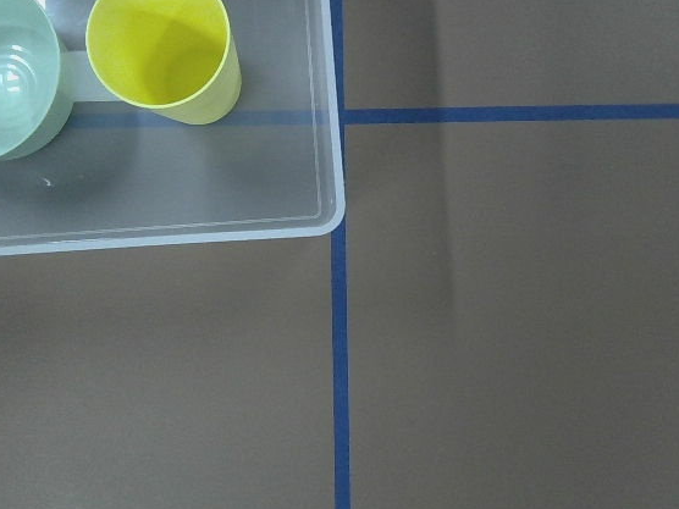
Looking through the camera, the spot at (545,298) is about 37.6 centimeters away.
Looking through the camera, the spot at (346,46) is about 37.9 centimeters away.
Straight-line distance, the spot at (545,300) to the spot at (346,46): 21.5 centimeters.
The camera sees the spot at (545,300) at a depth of 37.6 centimeters.
